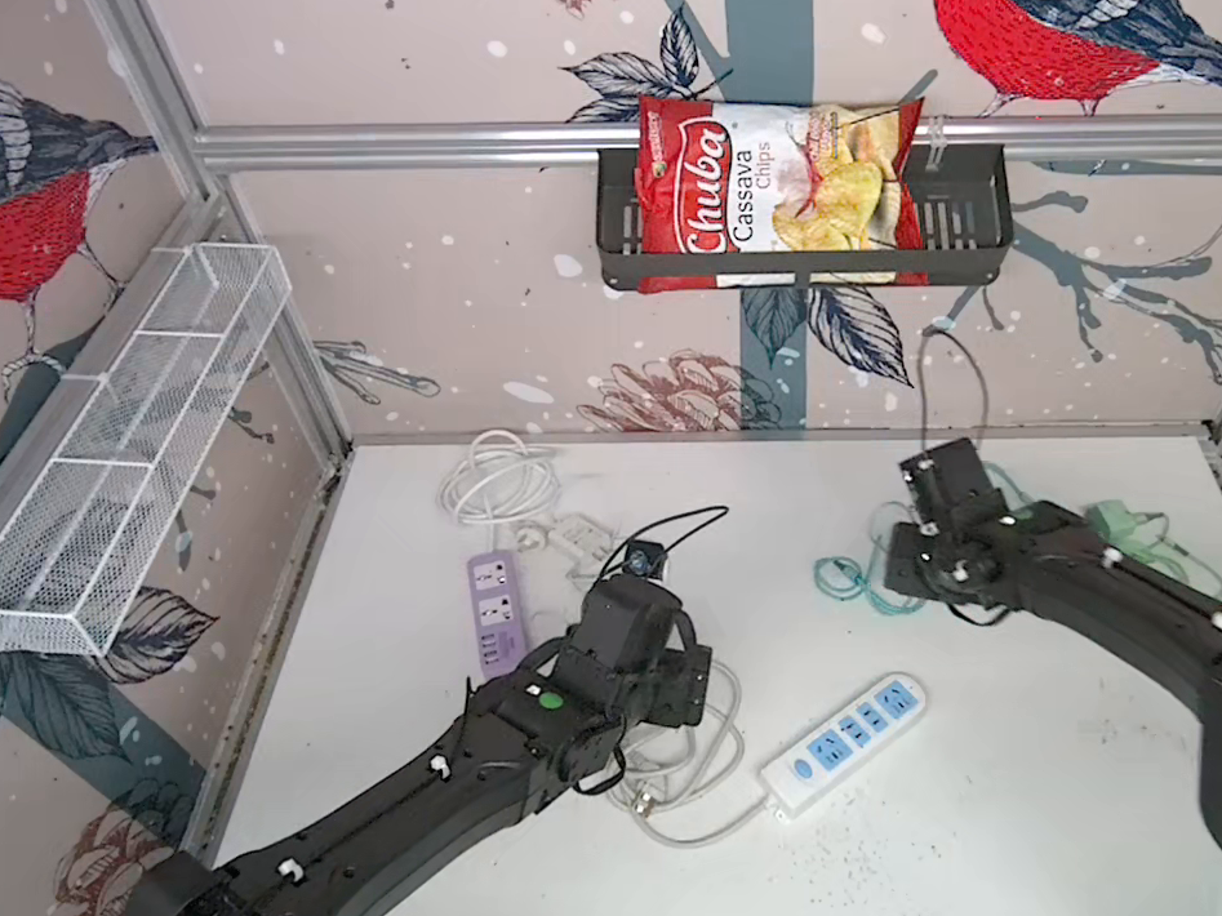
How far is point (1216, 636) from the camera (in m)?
0.547
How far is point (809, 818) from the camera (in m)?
0.907
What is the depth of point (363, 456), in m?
1.244
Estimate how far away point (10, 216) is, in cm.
75.0
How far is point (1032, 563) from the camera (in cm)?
66.7
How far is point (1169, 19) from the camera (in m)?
0.906
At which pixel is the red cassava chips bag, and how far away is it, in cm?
(712, 174), 90.9 cm
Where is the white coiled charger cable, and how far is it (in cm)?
(515, 481), 119.5 cm
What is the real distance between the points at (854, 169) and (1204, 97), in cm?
38.5
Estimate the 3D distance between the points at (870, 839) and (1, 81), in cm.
97.5
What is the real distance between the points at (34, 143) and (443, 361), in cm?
48.7
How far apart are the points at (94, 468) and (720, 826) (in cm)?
62.9
